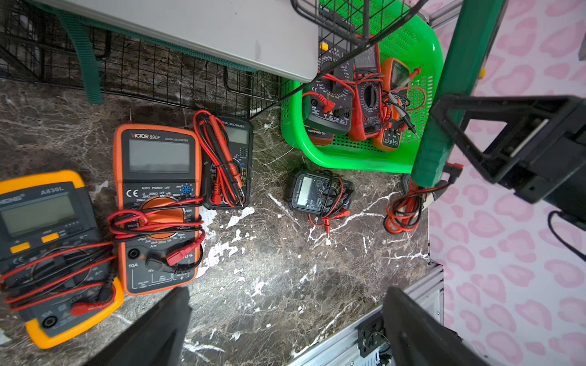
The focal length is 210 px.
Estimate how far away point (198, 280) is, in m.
0.283
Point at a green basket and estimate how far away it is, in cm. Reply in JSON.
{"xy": [412, 44], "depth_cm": 40.5}
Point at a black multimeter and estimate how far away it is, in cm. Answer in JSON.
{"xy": [239, 126], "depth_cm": 27.9}
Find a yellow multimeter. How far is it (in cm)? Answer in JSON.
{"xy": [58, 276], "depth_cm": 18.1}
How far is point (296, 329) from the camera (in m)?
0.373
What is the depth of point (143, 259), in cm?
21.7
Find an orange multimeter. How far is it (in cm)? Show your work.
Location: (155, 225)
Edges: (151, 125), (159, 291)
Apparent span = √((159 - 151)² + (291 - 125)²) = 166 px
Physical span ≈ 17.0 cm
Distance from the camera = focal length · physical span / apparent span = 210 · 17.0 / 166 = 21.5 cm
